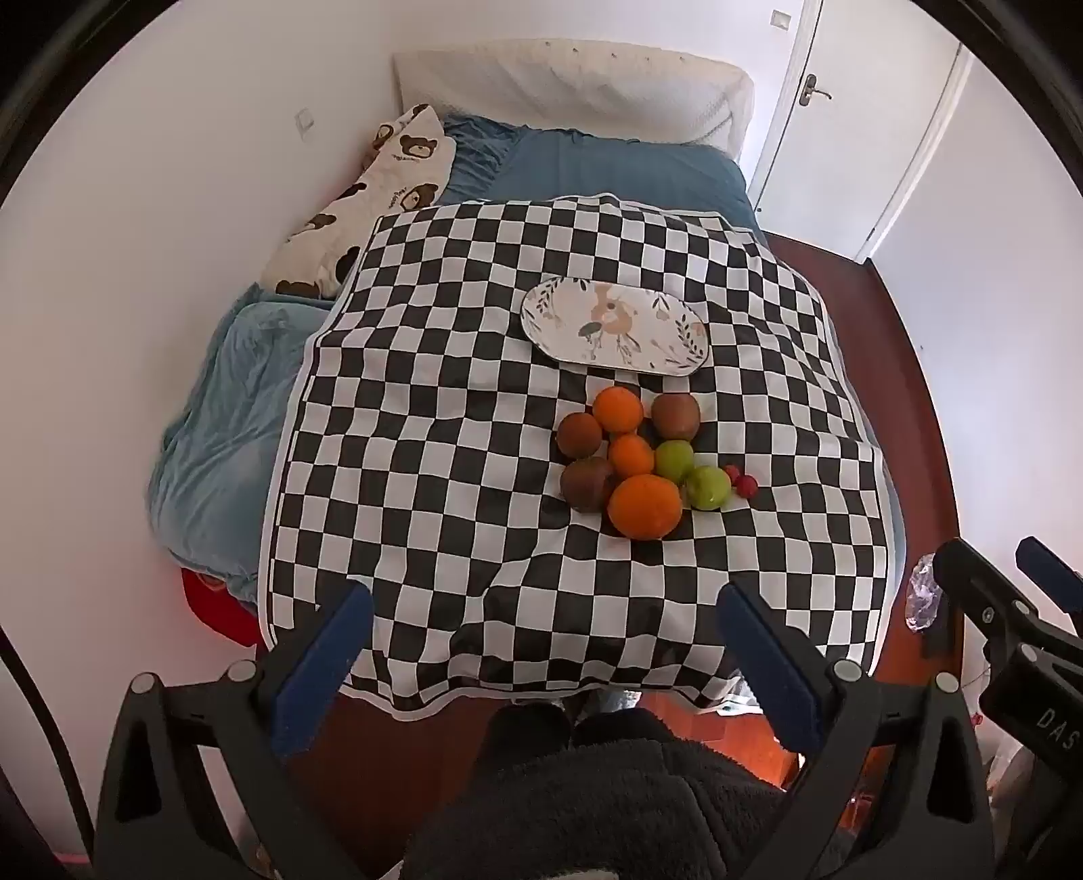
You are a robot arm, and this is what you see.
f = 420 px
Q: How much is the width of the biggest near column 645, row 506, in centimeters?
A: 9 centimeters
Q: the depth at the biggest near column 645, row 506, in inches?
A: 18 inches
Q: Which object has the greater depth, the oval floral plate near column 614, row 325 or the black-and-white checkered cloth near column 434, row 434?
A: the oval floral plate
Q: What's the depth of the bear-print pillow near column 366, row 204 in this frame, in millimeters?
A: 1084 millimeters
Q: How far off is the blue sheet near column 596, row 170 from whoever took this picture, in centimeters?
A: 124 centimeters
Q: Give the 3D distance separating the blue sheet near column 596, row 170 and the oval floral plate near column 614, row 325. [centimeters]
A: 109 centimeters
